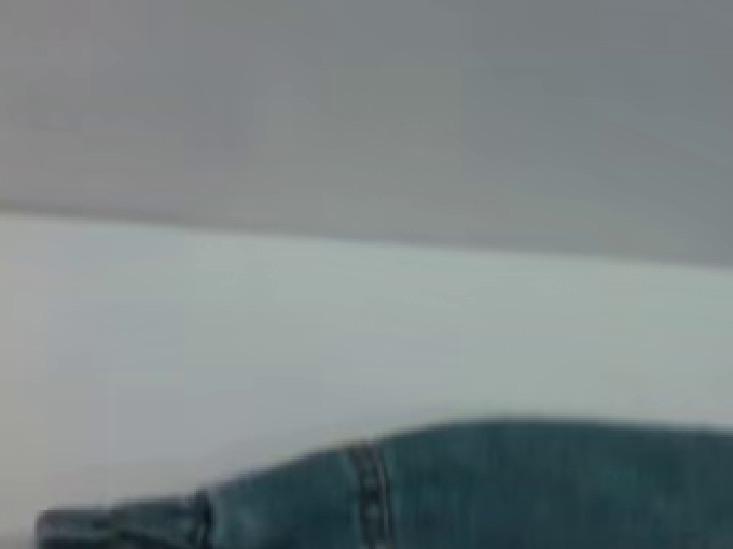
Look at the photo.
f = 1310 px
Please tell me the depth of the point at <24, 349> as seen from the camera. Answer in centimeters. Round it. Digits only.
37
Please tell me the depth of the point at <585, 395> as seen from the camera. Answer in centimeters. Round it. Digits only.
41
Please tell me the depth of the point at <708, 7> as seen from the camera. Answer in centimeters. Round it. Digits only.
41
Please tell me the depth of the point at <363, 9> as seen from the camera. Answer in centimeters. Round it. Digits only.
39
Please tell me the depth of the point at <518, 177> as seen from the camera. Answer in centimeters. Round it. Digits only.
45
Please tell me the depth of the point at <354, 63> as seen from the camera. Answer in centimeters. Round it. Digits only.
40
